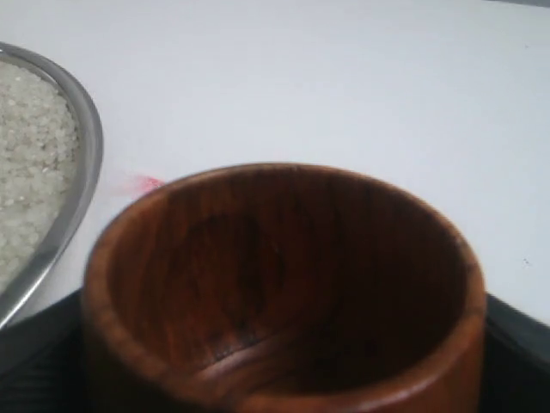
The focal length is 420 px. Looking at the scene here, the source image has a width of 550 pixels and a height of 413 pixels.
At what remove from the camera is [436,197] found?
0.210 meters

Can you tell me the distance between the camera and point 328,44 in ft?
1.049

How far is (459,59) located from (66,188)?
0.907 ft

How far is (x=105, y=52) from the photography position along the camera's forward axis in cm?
29.5

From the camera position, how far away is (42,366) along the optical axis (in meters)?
0.070

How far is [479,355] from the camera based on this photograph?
0.076m

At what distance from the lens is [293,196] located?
11.2 centimetres

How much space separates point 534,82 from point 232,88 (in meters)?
0.207

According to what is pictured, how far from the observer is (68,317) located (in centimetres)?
8.0

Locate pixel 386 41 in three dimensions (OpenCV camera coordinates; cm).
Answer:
(8.6, -11.4, 32.7)

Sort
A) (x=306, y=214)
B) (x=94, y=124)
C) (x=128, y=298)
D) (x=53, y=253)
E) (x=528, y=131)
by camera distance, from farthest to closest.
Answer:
(x=528, y=131) → (x=94, y=124) → (x=53, y=253) → (x=306, y=214) → (x=128, y=298)

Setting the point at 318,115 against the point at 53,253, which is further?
the point at 318,115

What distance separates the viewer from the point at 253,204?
0.111m

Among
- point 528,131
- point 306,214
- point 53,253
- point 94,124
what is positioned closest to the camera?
point 306,214

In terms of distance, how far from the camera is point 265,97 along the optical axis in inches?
10.46

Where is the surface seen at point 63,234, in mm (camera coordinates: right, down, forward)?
(-73, 15, 147)

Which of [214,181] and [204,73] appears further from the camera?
[204,73]

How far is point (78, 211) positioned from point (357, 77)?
203 millimetres

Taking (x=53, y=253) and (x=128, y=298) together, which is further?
(x=53, y=253)

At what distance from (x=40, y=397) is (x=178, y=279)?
3.9 cm

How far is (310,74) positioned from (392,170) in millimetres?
102

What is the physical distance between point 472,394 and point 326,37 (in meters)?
0.295

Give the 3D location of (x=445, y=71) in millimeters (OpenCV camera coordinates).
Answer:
(120, -83, 299)
